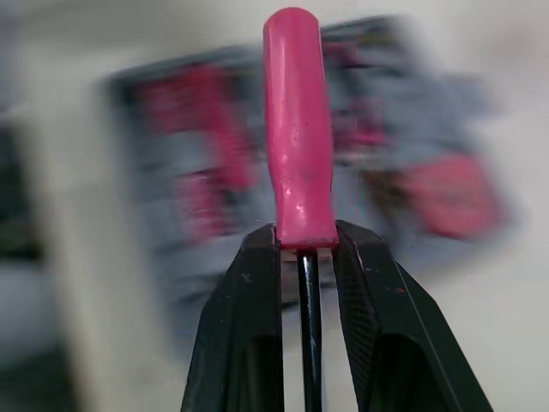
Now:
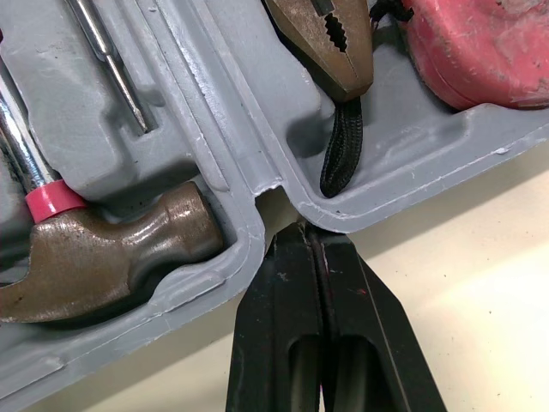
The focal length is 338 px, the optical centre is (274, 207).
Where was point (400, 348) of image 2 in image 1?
on the gripper
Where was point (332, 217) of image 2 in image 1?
moved
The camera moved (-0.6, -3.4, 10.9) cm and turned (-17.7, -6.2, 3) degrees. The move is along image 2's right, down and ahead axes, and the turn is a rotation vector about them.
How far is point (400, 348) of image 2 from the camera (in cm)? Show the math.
Same point in image 1: it moves with the camera, so can't triangulate
Depth ≈ 5.6 cm
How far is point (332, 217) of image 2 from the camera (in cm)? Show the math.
Same point in image 1: it moved, so can't triangulate
Depth ≈ 7.9 cm
